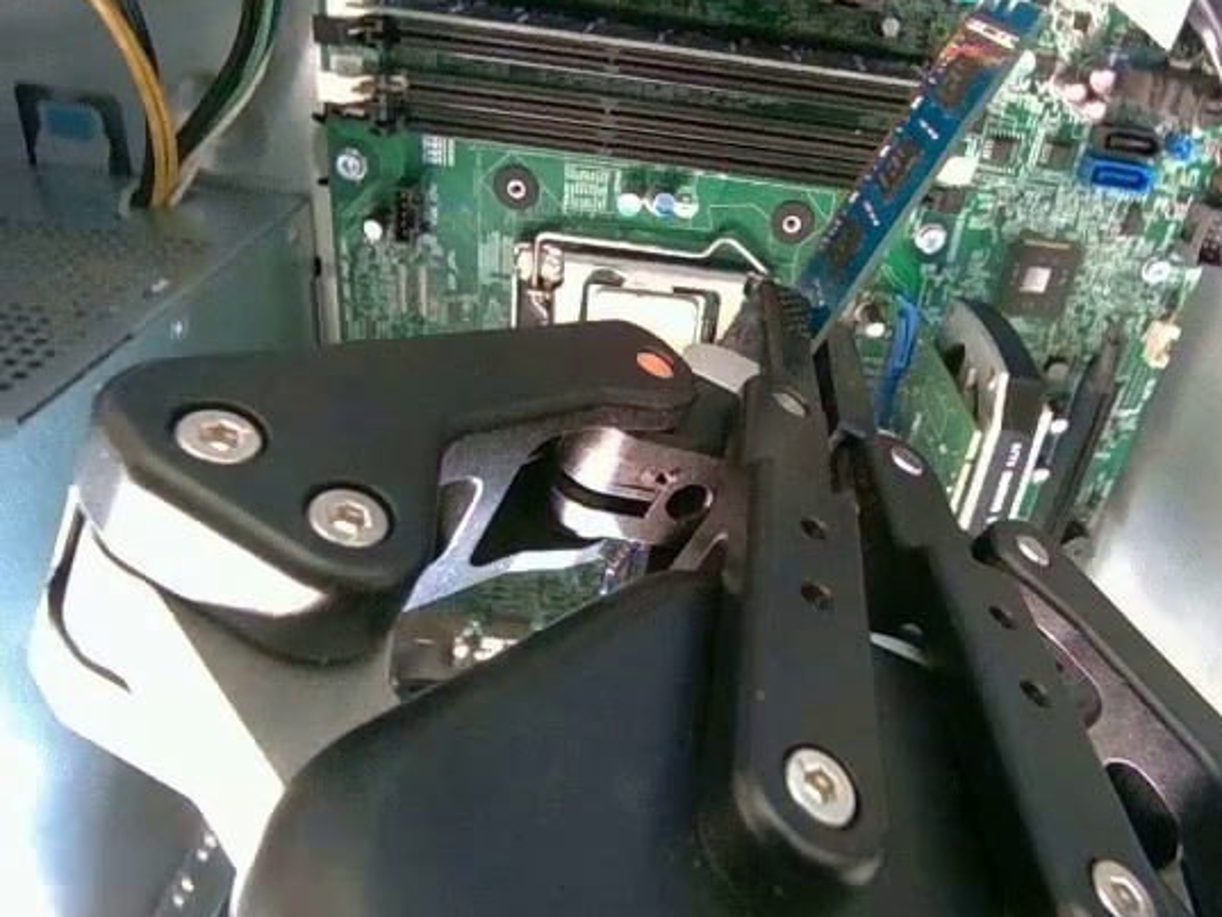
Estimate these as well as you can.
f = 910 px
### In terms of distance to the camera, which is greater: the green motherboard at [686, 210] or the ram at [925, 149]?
The green motherboard is more distant.

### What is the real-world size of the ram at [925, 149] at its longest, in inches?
Approximately 2.4 inches.

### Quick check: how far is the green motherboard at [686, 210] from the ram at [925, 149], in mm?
It comes to 102 millimetres.

